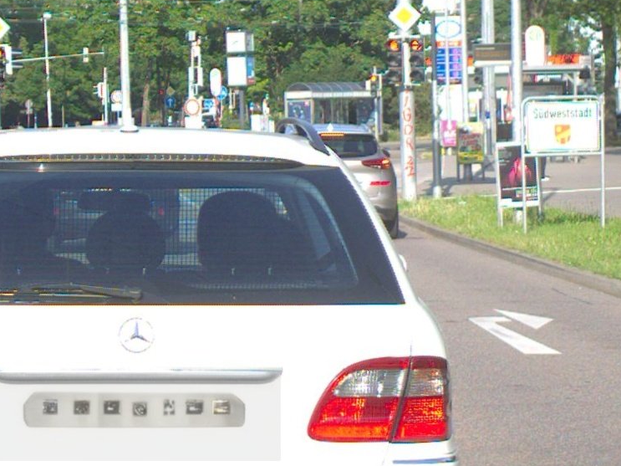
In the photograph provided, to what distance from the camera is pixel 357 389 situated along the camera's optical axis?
22.7 feet

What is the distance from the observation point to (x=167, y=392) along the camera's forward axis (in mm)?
6879

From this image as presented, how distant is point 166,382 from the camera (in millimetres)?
6888

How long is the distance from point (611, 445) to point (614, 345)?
661cm

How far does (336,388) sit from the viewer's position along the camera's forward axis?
6.93 meters

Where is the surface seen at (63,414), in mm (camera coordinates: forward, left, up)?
(7120, 616, -450)

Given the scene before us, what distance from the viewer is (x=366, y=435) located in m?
7.41

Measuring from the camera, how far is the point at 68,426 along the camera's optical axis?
7006 mm

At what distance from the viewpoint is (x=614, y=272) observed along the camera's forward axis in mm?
27936

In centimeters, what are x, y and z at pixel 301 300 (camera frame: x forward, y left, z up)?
(750, 2, -18)

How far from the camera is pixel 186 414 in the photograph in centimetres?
713

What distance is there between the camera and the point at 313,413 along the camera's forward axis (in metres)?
6.95

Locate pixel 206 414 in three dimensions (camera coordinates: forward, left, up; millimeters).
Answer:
(7131, 257, -447)
